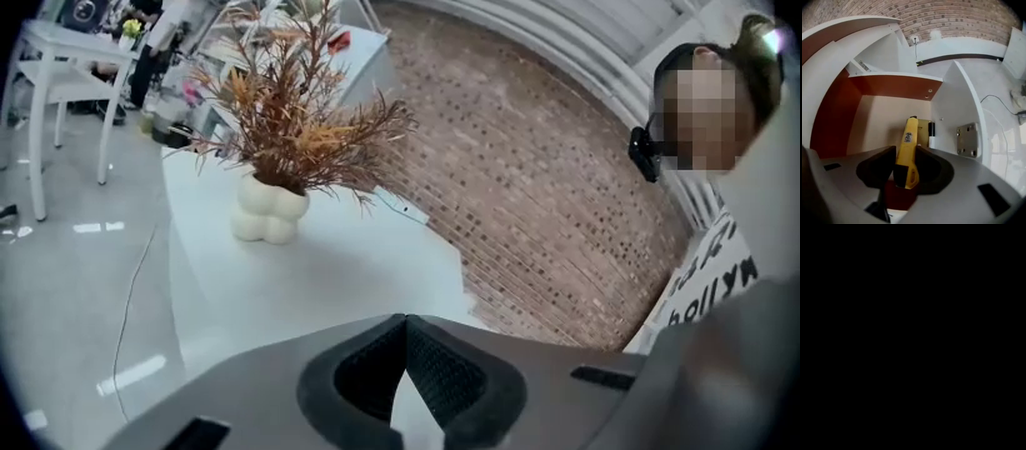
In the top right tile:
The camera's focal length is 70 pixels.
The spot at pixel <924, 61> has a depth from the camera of 98 centimetres.
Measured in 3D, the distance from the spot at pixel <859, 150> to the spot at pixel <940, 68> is 125 centimetres.
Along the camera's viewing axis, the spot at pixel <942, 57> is 91 centimetres out.
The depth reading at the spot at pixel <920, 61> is 99 centimetres.
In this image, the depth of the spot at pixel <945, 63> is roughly 91 centimetres.
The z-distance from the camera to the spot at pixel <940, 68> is 90 centimetres.
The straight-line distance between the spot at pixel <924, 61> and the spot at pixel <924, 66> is 10 centimetres.
